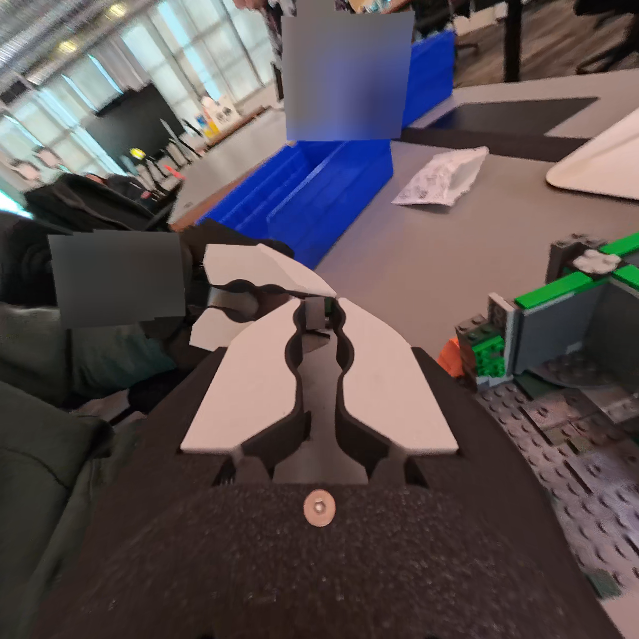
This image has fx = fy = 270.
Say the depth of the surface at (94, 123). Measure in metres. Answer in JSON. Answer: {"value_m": 4.128}
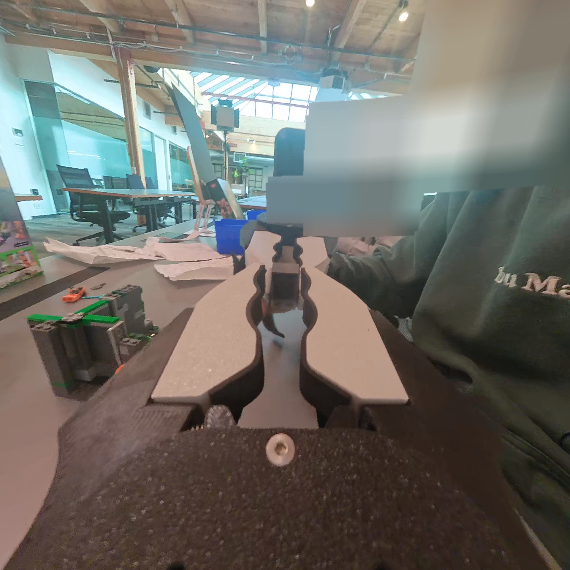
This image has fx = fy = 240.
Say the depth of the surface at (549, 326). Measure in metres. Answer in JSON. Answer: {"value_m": 0.195}
